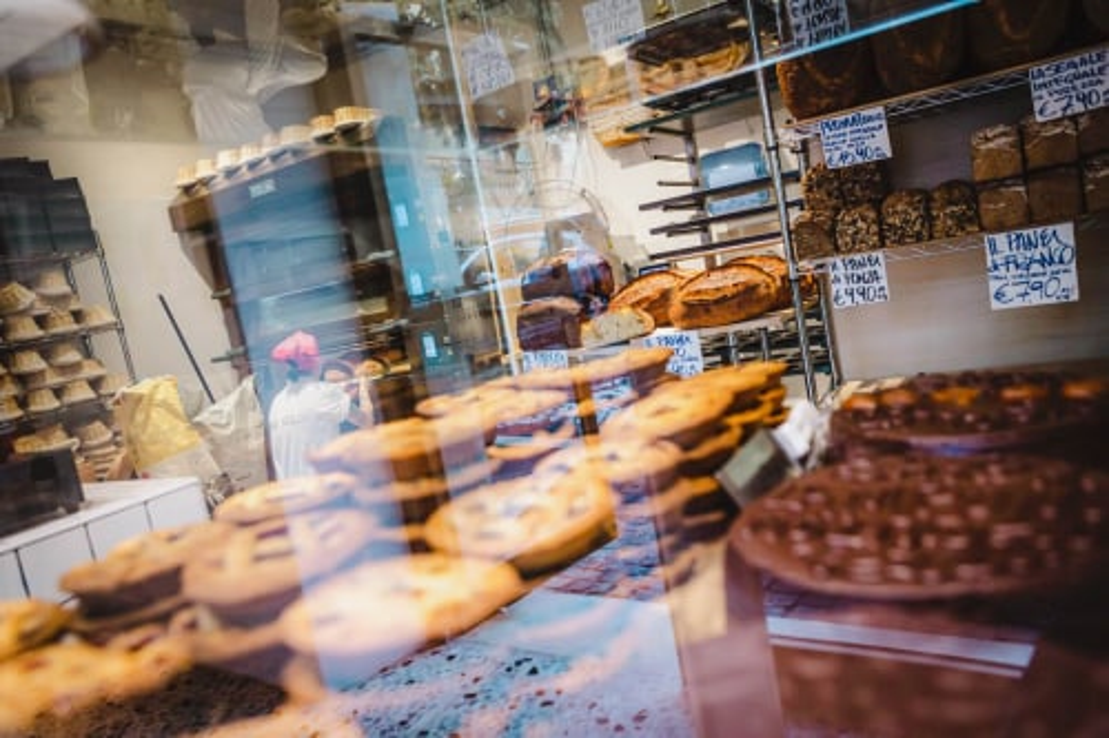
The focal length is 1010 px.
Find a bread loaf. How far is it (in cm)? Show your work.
Position in the image: (724, 295)
Endpoints: (670, 309), (777, 284)
Apparent span = sqrt((777 - 670)^2 + (309 - 284)^2) = 110 px
Physical span: about 30.5 cm
Distance from the camera = focal length * physical span / apparent span = 1010 * 30.5 / 110 = 280.0 cm
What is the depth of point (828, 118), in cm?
252.7
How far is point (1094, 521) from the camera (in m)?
1.09
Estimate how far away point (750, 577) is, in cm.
115.8
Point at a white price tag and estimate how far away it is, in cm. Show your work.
Position in the image: (1032, 267)
Endpoints: (990, 278), (1076, 255)
Apparent span = sqrt((1076 - 990)^2 + (278 - 255)^2) = 89 px
Physical span: about 19.7 cm
Distance from the camera = focal length * physical span / apparent span = 1010 * 19.7 / 89 = 223.6 cm
